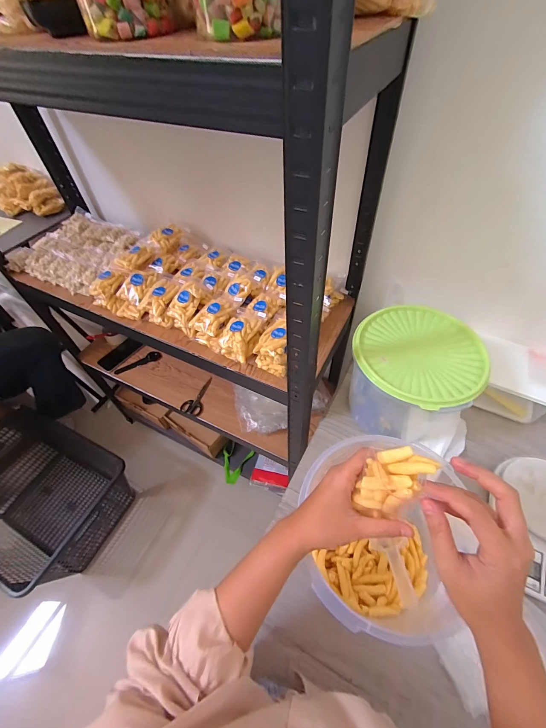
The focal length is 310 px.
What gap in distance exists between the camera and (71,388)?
55.05 inches

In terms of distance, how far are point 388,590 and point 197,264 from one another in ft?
2.388

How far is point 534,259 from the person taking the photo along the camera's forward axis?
525 mm

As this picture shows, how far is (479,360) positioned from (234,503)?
1.014 m

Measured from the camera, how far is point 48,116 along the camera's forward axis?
2.633 feet

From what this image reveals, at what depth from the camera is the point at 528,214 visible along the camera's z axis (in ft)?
1.666

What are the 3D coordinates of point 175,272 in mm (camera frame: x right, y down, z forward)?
(-242, -228, 768)

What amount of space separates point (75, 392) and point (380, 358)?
1.420 metres

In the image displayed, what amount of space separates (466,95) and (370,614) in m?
0.739

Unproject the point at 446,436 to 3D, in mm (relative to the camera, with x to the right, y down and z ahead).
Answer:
(328, 138, 583)

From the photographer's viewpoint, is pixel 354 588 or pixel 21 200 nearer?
pixel 354 588

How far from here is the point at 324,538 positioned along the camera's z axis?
0.993 ft

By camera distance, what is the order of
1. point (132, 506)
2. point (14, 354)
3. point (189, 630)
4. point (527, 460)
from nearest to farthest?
1. point (189, 630)
2. point (527, 460)
3. point (14, 354)
4. point (132, 506)

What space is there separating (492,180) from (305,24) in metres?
0.469

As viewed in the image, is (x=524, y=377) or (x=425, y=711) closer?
(x=425, y=711)

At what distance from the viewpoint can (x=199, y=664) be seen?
0.271 meters

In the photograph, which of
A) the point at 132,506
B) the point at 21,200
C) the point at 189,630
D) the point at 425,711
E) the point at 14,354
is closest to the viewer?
the point at 189,630

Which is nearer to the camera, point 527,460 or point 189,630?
point 189,630

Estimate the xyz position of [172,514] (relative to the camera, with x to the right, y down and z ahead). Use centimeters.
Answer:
(-45.5, 67.9, 139.3)

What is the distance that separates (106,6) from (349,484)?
49.2cm

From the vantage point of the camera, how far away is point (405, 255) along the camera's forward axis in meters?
0.631

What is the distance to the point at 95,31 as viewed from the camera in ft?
0.958

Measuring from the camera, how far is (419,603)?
39.4 centimetres
